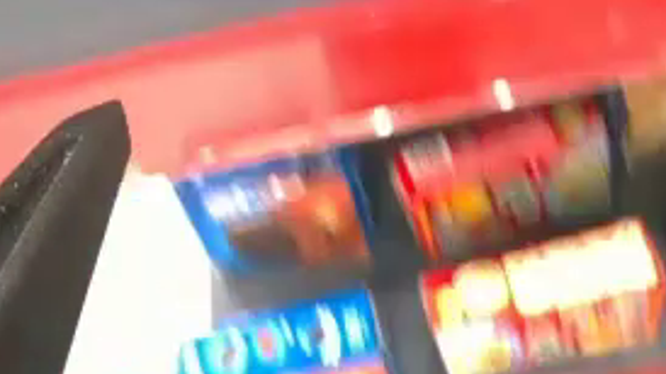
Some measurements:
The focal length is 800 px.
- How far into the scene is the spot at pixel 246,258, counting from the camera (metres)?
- Somewhere near 0.626 metres.
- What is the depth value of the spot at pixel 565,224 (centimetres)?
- About 59.1 centimetres.
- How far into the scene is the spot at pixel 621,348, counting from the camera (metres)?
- Approximately 0.527 metres.
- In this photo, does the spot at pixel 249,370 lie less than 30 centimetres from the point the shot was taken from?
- No
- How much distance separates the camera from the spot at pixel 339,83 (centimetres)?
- Maybe 23.5 centimetres.
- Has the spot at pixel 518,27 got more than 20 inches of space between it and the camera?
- No
